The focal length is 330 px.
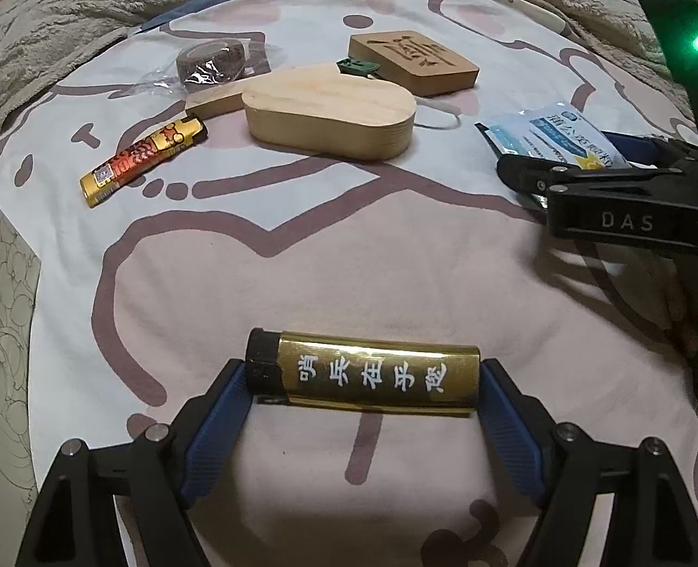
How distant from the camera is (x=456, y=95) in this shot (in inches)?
7.09

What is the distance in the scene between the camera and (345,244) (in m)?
0.132

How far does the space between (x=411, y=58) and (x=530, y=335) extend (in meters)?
0.174

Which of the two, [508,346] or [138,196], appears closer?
[508,346]

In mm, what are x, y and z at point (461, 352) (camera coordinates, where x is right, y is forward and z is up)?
(37, 105, -23)

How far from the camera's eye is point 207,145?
0.161 m

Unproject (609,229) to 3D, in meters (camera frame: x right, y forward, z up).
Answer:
(0.099, 0.098, 0.020)

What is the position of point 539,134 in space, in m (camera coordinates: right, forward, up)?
(0.113, 0.162, 0.089)

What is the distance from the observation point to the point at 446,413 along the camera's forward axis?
0.103 meters

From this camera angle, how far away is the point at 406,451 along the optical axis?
0.320 feet

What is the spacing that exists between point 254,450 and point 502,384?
3.21 inches

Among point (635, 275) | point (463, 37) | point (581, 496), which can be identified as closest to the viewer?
point (581, 496)

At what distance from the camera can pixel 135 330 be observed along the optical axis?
0.113m

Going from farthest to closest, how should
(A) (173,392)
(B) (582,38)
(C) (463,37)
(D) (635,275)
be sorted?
(B) (582,38), (C) (463,37), (D) (635,275), (A) (173,392)

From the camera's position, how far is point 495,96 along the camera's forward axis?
18.3cm

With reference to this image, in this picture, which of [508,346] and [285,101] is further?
[285,101]

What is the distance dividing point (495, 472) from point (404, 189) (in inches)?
4.77

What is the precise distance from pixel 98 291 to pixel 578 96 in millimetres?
349

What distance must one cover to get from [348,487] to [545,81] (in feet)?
0.983

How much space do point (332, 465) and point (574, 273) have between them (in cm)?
12.7

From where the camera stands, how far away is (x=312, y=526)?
0.282ft

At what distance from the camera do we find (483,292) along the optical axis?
122 mm

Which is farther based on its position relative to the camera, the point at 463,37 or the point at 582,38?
the point at 582,38
